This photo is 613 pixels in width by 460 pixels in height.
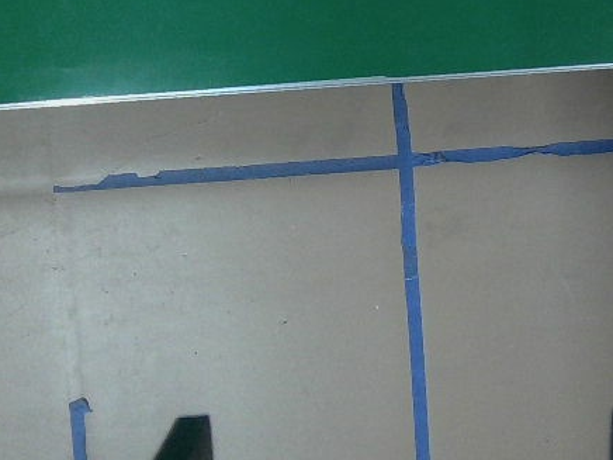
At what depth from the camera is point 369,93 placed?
1.502 ft

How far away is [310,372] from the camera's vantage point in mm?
482

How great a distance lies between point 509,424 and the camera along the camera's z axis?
47.7 cm

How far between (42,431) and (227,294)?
0.167 meters

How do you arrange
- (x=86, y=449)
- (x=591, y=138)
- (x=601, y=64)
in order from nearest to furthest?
(x=601, y=64) → (x=591, y=138) → (x=86, y=449)

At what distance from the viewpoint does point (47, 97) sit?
397 millimetres

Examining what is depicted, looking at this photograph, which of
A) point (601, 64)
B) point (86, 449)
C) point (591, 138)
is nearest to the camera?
point (601, 64)

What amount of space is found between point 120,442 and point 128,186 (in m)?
0.186

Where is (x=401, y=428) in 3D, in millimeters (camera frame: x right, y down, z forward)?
(70, 145, 482)

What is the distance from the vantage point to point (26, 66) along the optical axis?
39.6 cm

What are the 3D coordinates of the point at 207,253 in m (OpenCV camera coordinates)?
(-0.071, 0.017, 0.477)

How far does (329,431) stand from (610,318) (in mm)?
222

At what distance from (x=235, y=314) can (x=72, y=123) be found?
0.585 ft

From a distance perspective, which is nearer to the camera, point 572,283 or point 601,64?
point 601,64

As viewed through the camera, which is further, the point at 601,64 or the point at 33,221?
the point at 33,221

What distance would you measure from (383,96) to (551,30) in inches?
4.97

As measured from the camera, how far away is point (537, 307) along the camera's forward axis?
1.532 feet

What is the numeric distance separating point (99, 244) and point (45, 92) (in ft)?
0.408

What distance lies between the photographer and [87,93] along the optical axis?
1.298 feet

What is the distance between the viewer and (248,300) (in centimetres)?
47.9

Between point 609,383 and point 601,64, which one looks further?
point 609,383

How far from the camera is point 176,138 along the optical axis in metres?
0.469

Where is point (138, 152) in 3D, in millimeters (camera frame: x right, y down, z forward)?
(-119, -55, 472)
